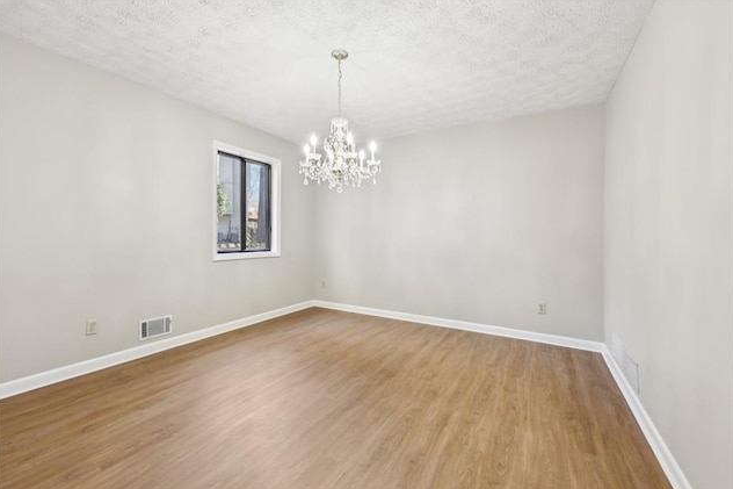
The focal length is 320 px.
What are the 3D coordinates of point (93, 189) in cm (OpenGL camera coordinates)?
(-255, 51, -294)

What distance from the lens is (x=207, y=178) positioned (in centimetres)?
395

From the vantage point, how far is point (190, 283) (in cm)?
379

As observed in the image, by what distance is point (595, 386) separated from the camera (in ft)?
9.05

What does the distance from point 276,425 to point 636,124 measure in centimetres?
344

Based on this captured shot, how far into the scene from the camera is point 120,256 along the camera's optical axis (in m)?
3.14

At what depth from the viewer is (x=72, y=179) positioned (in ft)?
9.22

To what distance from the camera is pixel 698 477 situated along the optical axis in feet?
4.69

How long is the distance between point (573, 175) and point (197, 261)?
463 cm

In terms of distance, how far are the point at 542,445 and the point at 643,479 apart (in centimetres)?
47

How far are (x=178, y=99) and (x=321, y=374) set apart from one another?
135 inches

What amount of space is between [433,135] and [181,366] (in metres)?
4.24

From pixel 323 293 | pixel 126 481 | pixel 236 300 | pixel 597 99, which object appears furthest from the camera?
pixel 323 293

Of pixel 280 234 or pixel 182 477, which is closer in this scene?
pixel 182 477

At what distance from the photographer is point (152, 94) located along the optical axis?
3377 mm

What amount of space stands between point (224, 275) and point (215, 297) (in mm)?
306

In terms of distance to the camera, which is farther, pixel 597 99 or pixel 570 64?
pixel 597 99

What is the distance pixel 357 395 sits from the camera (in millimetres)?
2575

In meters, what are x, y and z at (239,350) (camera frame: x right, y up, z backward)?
(-1.43, -1.19, -3.56)

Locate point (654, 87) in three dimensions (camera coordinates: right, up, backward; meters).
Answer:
(1.88, 1.02, -2.08)

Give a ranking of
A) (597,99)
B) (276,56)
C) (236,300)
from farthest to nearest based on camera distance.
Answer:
(236,300) > (597,99) > (276,56)

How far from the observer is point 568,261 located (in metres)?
3.78

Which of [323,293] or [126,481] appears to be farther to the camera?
[323,293]
